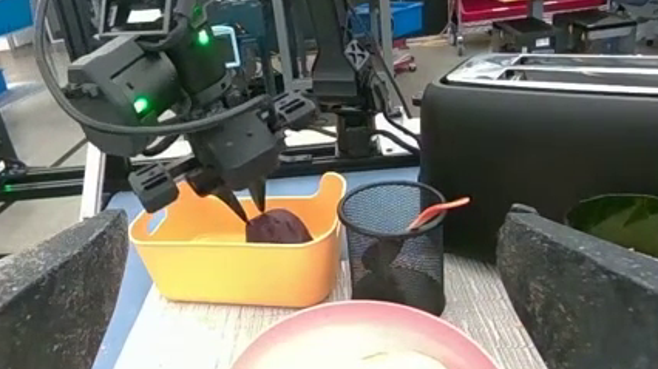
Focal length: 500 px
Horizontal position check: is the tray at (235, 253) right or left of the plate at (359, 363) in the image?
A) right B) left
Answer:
B
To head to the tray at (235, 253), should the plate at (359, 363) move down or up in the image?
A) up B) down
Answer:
A
